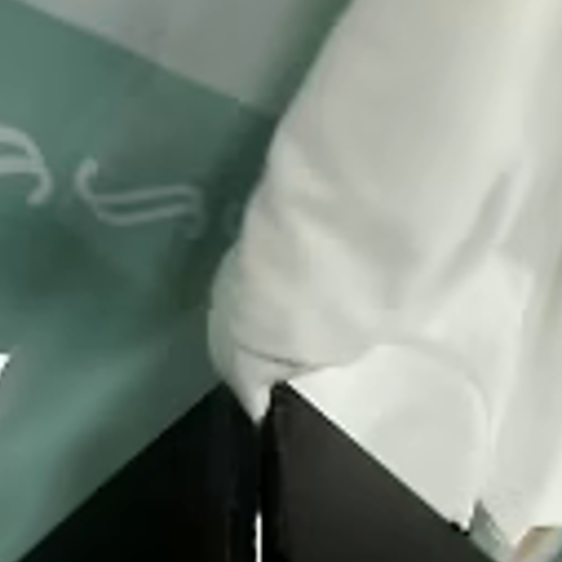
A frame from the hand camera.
The estimated depth of the surface at (x=245, y=46) from the camera is six inches.
From the look of it, the surface at (x=272, y=55) is six inches from the camera.
The camera is separated from the surface at (x=99, y=223) by six inches.
The surface at (x=254, y=99) has a depth from the camera of six inches.
The surface at (x=121, y=112) sits six inches from the camera.
